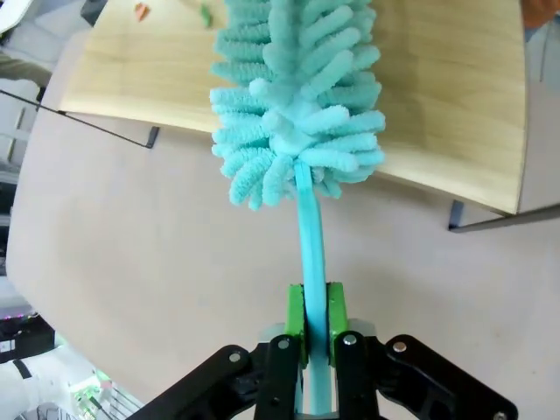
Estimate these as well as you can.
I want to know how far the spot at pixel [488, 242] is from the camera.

roughly 0.266 metres

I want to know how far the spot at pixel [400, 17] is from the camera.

roughly 0.153 metres

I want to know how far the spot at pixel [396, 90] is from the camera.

roughly 0.155 metres

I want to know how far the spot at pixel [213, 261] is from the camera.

roughly 0.360 metres

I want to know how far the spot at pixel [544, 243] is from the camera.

roughly 0.242 metres

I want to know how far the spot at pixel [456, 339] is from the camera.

roughly 0.268 metres

